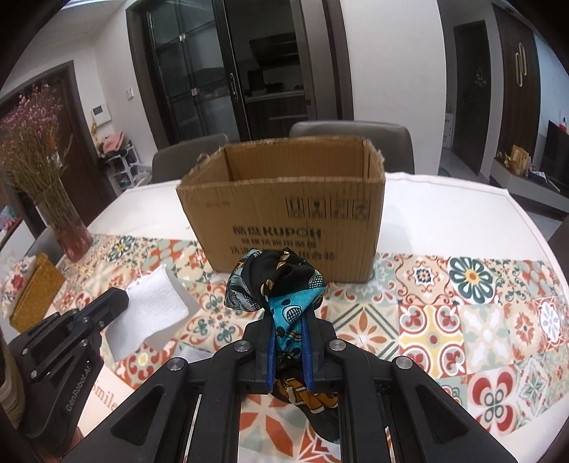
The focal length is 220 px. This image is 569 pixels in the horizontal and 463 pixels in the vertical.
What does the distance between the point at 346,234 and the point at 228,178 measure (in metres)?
0.233

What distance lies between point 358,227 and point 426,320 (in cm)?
15.3

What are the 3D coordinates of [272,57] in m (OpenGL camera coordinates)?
(-0.241, 2.935, -2.489)

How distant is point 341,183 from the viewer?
187 mm

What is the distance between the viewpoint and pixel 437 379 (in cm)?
16.7

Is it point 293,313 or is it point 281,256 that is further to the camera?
point 281,256

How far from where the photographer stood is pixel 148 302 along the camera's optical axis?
0.147 metres

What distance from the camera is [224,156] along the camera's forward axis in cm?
33.8

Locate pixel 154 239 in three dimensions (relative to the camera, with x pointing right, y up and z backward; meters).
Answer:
(-0.307, 0.015, -0.440)

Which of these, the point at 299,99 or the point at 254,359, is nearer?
the point at 254,359

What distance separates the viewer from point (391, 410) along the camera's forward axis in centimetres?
5.1

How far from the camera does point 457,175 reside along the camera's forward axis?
75.99 inches

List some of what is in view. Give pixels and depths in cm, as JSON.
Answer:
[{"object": "patterned silk scarf", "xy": [275, 285], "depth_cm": 10.7}]

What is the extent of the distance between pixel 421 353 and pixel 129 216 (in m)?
0.785

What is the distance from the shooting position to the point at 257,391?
6.3cm

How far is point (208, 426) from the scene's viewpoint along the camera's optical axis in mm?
39

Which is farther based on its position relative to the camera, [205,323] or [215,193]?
[205,323]

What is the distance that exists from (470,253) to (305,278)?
35.2cm
